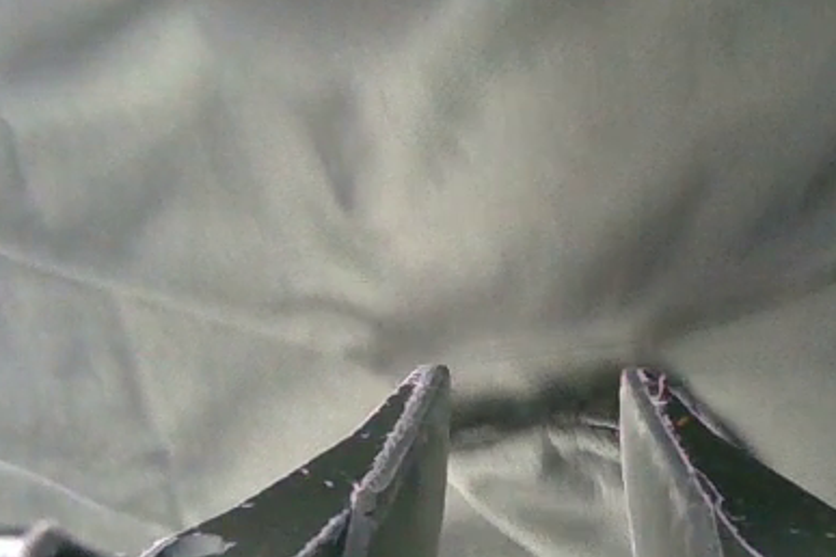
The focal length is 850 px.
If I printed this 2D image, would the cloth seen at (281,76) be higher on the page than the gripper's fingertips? Yes
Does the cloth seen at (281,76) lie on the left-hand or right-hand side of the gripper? Left
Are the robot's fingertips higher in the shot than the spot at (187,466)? Yes
